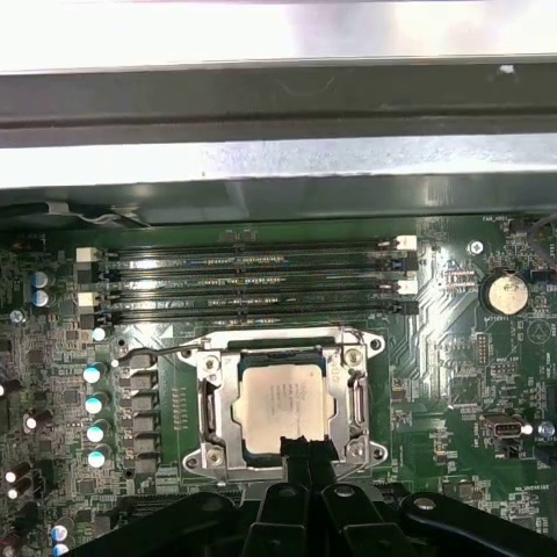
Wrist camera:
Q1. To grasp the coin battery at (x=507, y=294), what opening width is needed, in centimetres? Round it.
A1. About 2 centimetres, judging by the image.

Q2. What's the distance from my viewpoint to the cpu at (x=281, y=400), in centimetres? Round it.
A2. 22 centimetres from the camera.

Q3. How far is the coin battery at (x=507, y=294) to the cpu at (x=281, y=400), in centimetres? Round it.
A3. About 12 centimetres apart.

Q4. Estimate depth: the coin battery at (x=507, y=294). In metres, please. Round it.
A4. That's 0.23 metres.

